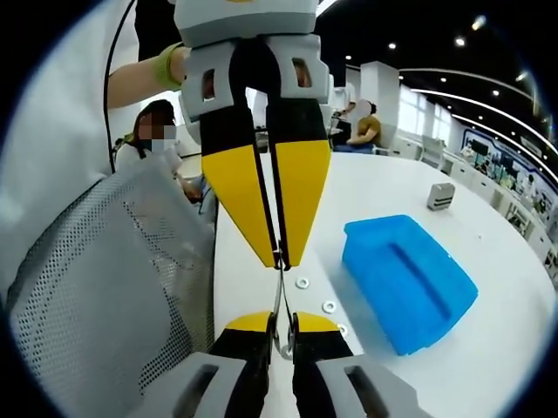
What is the distance between the camera and the point at column 318, row 75? Answer in cm. Leave out the unit.
6.3

Which is the closer of the two, the washers @ column 302, row 281 or the point at column 404, row 212?
washers @ column 302, row 281

Work out how far the point at column 404, row 212 is from the washers @ column 302, row 281. Answer in cm. Leave out the unit.
29.6

the camera and the point at column 191, row 245 more than 40 cm apart?
nope

In the actual world, the point at column 252, row 272 is how far from the point at column 419, row 124? Answer in cm. Leave out the unit.
603.8

How far back from the lens is the point at column 419, row 124? Answer in cm. Leave out the unit.
363.9

camera to the point at column 252, row 272 distance pls
Answer in cm. Leave out the unit.
22.0

Give me the depth of the point at column 352, row 117. Answer in cm. Leave out the unit.
193.4

